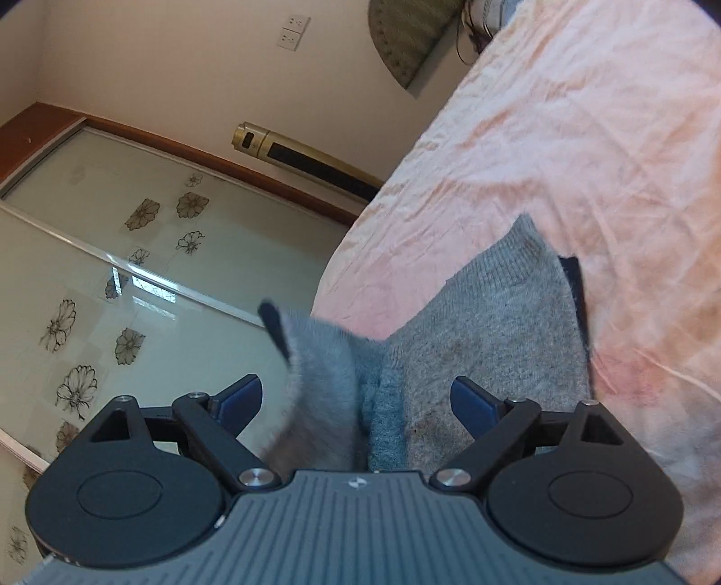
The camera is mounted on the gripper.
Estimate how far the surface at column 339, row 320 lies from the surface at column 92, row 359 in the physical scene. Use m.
0.833 meters

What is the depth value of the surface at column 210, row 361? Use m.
Maybe 1.013 meters.

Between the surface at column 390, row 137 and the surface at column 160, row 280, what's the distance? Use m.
approx 1.125 meters

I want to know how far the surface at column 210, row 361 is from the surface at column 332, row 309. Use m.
Roughly 0.540 meters.

